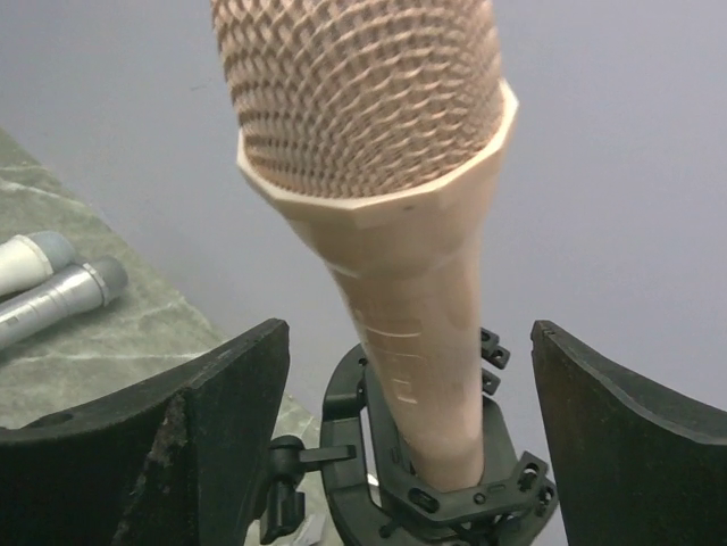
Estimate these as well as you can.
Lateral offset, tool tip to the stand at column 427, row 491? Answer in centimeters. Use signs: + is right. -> 0.6
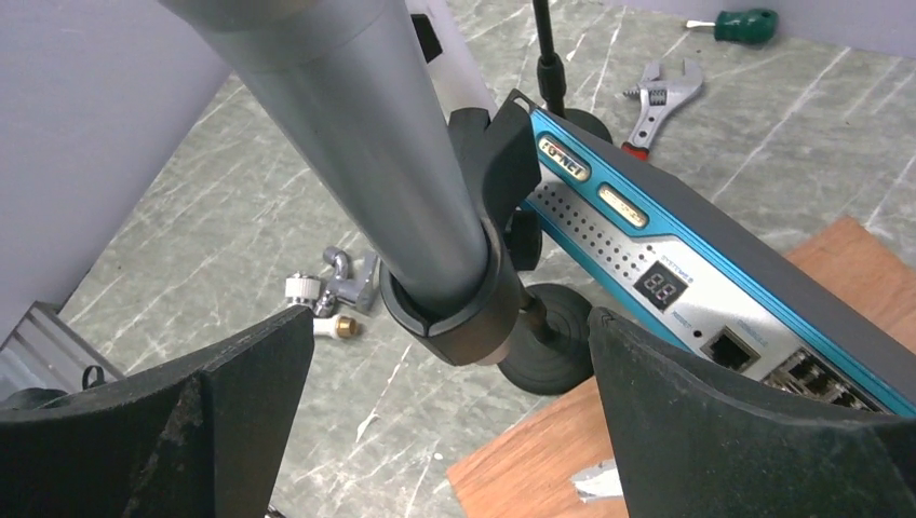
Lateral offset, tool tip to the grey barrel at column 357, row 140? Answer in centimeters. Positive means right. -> -1.7
